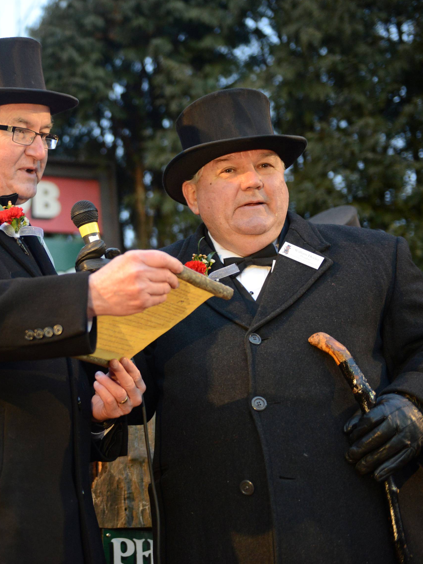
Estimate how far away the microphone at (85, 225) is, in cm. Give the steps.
Opposite edges: (79, 200), (94, 241)
Actual size across the line of sight ≈ 13.7 cm
Size in pixels = √((94 − 79)² + (241 − 200)²) = 44 px
Focal length ≈ 620 px
Depth = focal length × actual size ÷ size in pixels = 620 × 13.7 ÷ 44 = 193.0 cm
